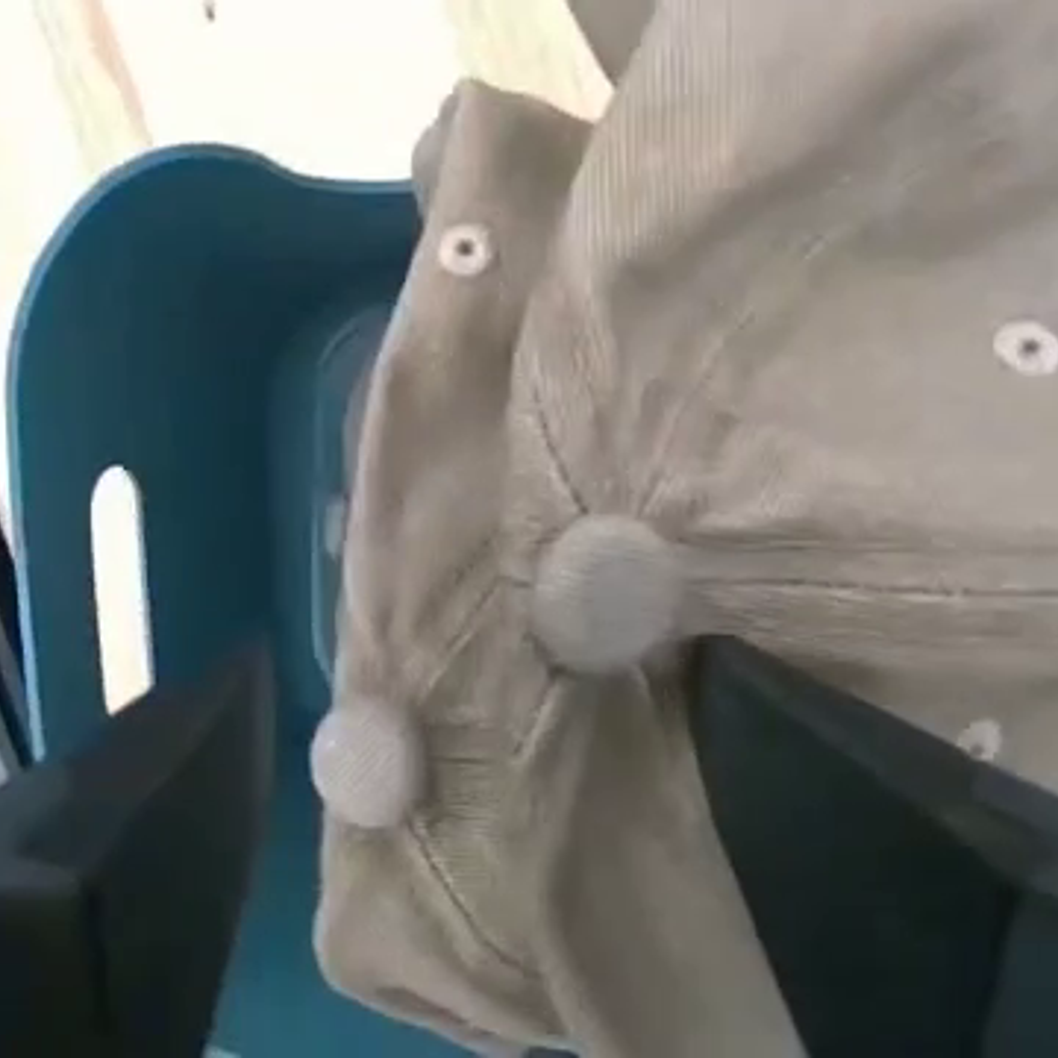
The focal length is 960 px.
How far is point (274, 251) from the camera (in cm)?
22.5
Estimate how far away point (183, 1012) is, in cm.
7.1
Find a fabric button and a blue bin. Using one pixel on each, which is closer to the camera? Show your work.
Fabric button: pixel (603, 601), depth ~ 10.4 cm
Blue bin: pixel (218, 274), depth ~ 22.3 cm
Compare the depths: 10.4 < 22.3
Closer: fabric button
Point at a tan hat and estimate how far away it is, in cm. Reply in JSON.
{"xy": [821, 398], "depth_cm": 11.0}
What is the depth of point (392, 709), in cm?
11.4
